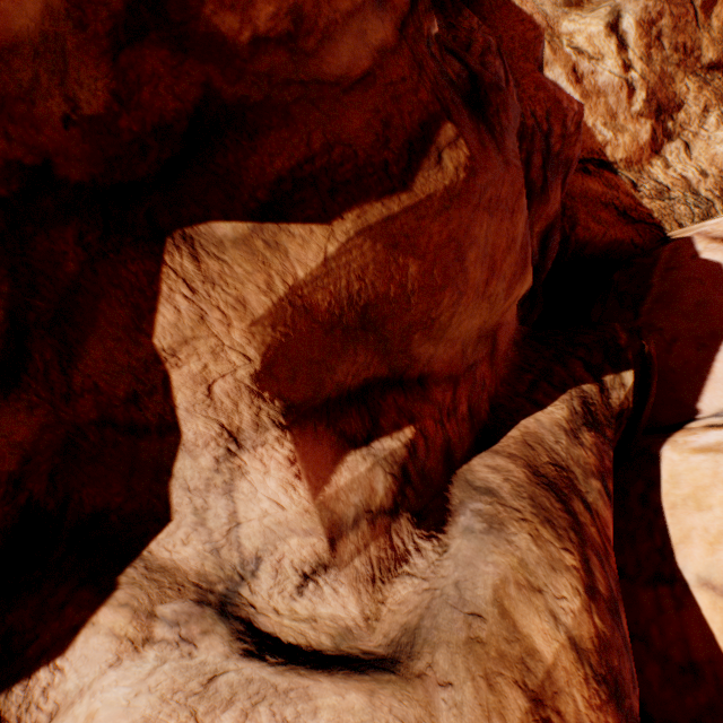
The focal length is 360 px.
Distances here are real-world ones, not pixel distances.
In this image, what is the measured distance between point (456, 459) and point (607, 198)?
9.88m

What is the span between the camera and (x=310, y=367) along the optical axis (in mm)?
2379

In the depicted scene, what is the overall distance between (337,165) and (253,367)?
1.59 m

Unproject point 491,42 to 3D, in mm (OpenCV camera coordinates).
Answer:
(1698, -4152, 4703)

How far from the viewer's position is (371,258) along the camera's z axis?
267cm

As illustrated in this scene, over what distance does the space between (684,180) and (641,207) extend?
5.47 feet

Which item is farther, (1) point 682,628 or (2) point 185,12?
(1) point 682,628

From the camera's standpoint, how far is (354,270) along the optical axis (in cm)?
260

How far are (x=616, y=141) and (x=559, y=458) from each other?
34.8 ft

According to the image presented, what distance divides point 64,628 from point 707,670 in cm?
472

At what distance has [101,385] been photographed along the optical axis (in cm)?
241

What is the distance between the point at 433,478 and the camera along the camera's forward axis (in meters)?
2.73

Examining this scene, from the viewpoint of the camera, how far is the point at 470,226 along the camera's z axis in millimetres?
2938

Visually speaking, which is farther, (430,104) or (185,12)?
(430,104)

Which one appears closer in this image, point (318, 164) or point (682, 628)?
point (318, 164)

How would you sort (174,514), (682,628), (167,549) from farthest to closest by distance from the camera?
(682,628), (174,514), (167,549)

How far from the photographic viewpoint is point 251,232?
8.21ft

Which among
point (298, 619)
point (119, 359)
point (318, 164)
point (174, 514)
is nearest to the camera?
point (298, 619)

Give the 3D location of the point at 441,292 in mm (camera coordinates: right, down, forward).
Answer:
(651, -568, 2957)

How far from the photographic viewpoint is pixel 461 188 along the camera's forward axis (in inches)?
110

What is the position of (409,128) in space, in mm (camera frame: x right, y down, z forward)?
(362, -1757, 2723)

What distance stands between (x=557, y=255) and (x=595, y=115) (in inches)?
147

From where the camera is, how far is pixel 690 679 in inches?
121
